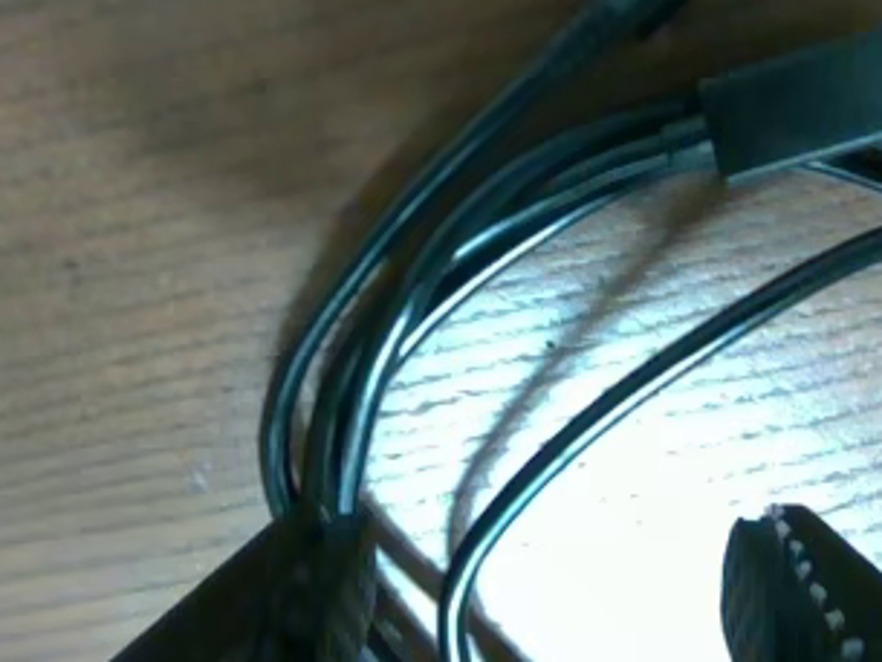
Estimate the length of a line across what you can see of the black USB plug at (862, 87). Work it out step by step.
Actual span ≈ 1.3 cm
Endpoints: (850, 39), (877, 140)
Span in pixels = √((877 − 850)² + (140 − 39)²) = 105 px
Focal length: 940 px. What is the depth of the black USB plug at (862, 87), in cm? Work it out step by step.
Depth = focal length × actual span ÷ span in pixels = 940 × 1.3 ÷ 105 = 11.6 cm
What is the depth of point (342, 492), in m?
0.135
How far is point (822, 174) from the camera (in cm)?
13.3
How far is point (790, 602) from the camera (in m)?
0.083
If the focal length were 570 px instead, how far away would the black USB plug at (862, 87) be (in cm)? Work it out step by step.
Depth = focal length × actual span ÷ span in pixels = 570 × 1.3 ÷ 105 = 7.1 cm
